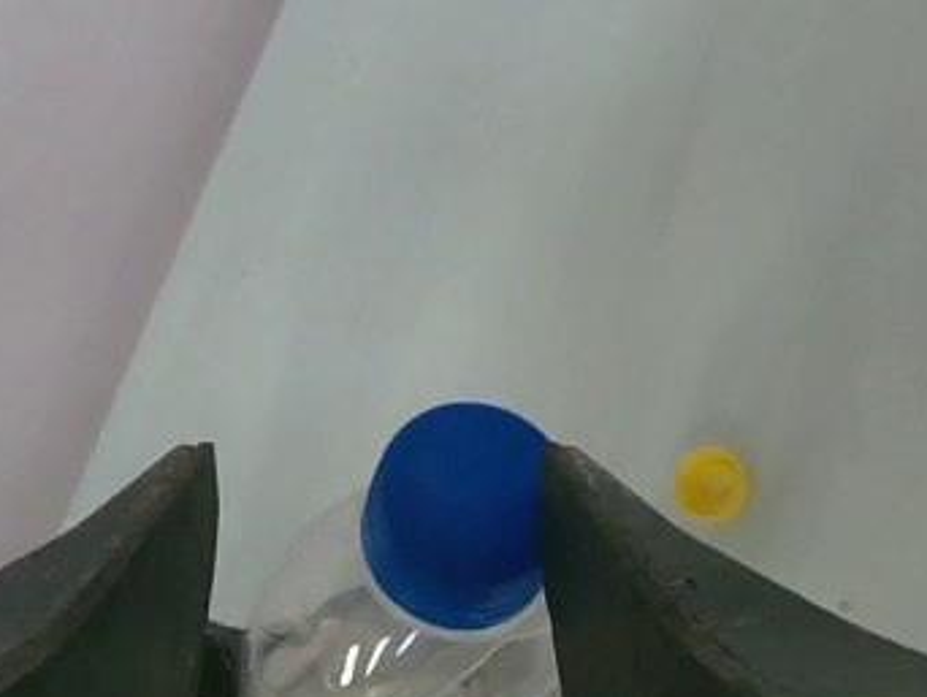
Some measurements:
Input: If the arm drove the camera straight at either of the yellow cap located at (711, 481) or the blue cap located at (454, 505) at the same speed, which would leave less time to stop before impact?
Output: the blue cap
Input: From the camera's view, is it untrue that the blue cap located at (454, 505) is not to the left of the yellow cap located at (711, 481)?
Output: yes
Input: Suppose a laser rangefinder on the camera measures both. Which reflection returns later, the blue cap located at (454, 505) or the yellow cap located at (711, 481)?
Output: the yellow cap
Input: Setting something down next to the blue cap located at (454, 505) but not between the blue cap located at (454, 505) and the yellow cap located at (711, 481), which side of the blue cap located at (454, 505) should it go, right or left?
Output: left
